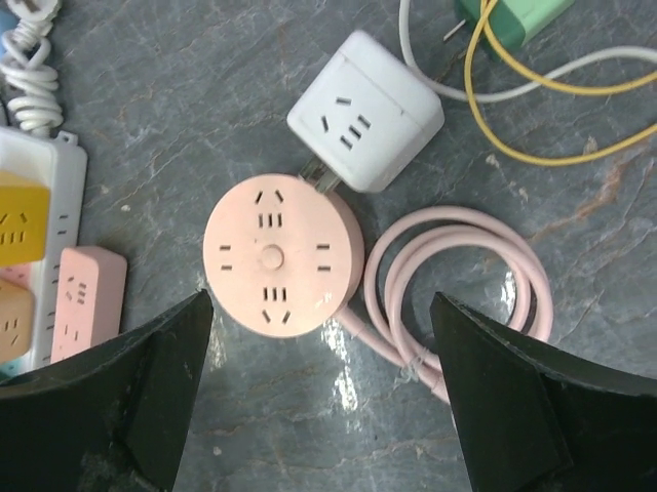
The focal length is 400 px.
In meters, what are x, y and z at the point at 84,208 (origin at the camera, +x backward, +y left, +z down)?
(-0.327, 0.199, -0.031)

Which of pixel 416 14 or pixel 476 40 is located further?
pixel 416 14

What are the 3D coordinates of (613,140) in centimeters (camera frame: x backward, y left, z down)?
(-20.5, -14.8, -5.5)

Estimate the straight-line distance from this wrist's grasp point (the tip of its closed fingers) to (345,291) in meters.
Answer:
0.083

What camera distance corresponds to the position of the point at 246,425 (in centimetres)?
29.9

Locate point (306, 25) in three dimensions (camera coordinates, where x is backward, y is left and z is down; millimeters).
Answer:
(-251, 13, -140)

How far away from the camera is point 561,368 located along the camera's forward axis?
3.09 inches

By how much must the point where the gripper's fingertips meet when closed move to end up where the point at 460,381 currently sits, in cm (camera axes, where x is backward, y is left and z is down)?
(3.0, -4.2, 1.9)

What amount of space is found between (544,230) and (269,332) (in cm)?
17.1

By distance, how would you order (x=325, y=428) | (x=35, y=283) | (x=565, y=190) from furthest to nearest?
(x=35, y=283) > (x=325, y=428) > (x=565, y=190)

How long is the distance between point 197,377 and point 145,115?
0.772ft

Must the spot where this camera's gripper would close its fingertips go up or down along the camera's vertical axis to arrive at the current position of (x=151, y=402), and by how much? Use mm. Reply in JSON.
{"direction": "down", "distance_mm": 18}

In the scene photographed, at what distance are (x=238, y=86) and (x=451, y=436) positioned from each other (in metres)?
0.266

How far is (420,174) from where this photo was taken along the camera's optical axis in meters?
0.238

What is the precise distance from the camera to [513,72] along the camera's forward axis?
0.216m

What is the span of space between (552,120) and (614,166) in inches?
1.54

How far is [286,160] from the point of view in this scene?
10.43 inches

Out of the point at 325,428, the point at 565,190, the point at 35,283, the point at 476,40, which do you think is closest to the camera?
the point at 476,40

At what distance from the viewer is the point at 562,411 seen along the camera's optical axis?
0.068m

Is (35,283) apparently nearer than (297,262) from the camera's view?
No

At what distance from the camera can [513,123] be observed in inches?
8.62

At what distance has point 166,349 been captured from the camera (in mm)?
108

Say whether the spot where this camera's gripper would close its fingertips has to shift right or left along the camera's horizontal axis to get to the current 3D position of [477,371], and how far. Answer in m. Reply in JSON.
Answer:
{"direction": "right", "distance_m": 0.042}

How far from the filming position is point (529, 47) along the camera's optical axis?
21.2cm

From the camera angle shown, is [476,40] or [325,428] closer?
[476,40]

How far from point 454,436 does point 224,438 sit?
17.1cm
